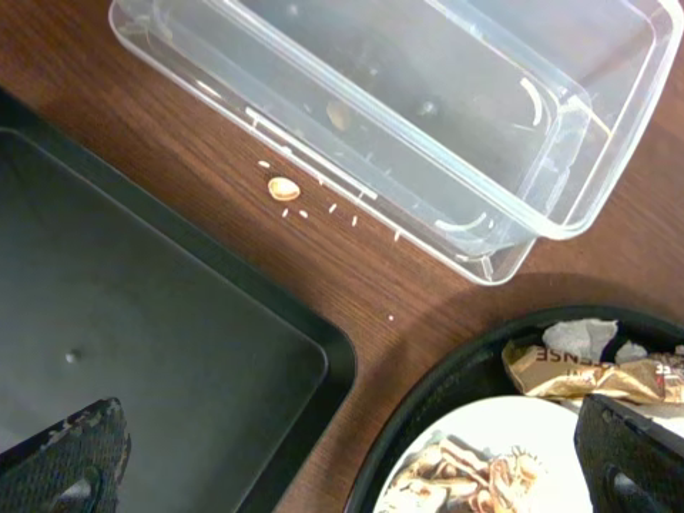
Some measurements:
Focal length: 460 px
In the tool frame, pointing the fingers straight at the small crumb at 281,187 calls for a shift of 5.0cm left and 2.1cm down.
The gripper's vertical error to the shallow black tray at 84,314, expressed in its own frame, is 7.3cm down.
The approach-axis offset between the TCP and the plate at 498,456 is 13.3cm.
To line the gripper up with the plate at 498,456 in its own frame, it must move 16.5cm down.
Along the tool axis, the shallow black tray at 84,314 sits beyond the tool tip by 15.1cm.
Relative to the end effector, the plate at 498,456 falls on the right.
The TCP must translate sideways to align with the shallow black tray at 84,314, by 15.5cm left.
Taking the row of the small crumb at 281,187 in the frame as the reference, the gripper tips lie below it.
